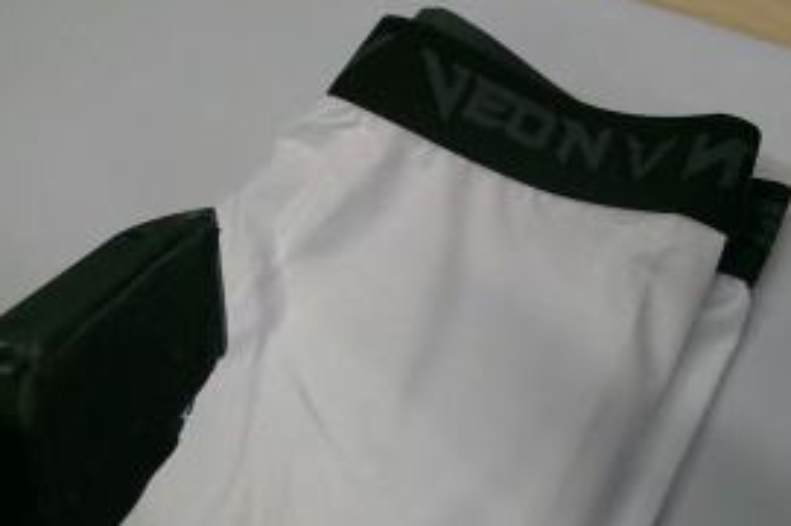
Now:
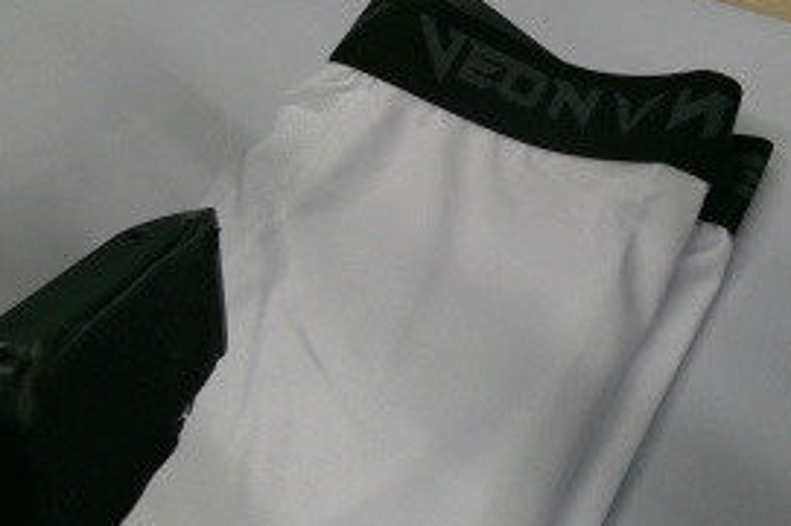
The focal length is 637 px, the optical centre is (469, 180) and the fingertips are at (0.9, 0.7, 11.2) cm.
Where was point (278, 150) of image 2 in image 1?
[275, 188]
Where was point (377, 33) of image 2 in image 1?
[378, 67]
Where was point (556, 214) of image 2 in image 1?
[566, 264]
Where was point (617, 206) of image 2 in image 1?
[631, 258]
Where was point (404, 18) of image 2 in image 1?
[406, 52]
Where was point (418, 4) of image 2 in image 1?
[421, 37]
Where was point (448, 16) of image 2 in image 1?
[451, 50]
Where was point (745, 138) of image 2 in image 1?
[763, 182]
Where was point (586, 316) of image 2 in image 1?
[600, 375]
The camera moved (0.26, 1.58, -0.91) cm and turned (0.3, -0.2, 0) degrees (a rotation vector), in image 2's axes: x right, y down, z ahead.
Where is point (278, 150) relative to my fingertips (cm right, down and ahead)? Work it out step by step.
Match in image 1: (275, 188)
Lens distortion: small
Without the rotation = (275, 188) rotated by (-0.3, 0.2, 0) degrees = (277, 191)
Shift in y = 191 − 150 = 41 px
Pixels from centre = 191 − 180 = 11 px
Depth = (focal length × move down − pixels from centre × move ahead) / shift = (637 × 1.58 − 11 × (-0.91)) / 41 = (1006.46 − (-10.01)) / 41 = 1016.47 / 41 = 24.8 cm
Right of the camera = (x − centre x) × depth / focal length = (278 − 469) × 24.8 / 637 = -7.4 cm
Down from the camera = (y − centre y) × depth / focal length = (150 − 180) × 24.8 / 637 = -1.2 cm
Offset = (right, down, depth) − fingertips = (-7.4, -1.2, 24.8) − (0.9, 0.7, 11.2) = (-8.3, -1.9, 13.6) cm
Between the fingers? no
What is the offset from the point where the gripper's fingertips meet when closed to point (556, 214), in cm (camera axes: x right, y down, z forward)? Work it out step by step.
Match in image 1: (566, 264)
Lens distortion: small
Without the rotation = (566, 264) rotated by (-0.3, 0.2, 0) degrees = (568, 267)
Shift in y = 267 − 214 = 53 px
Pixels from centre = 267 − 180 = 87 px
Depth = (focal length × move down − pixels from centre × move ahead) / shift = (637 × 1.58 − 87 × (-0.91)) / 53 = (1006.46 − (-79.17)) / 53 = 1085.63 / 53 = 20.5 cm
Right of the camera = (x − centre x) × depth / focal length = (556 − 469) × 20.5 / 637 = 2.8 cm
Down from the camera = (y − centre y) × depth / focal length = (214 − 180) × 20.5 / 637 = 1.1 cm
Offset = (right, down, depth) − fingertips = (2.8, 1.1, 20.5) − (0.9, 0.7, 11.2) = (1.9, 0.4, 9.3) cm
Between the fingers? no
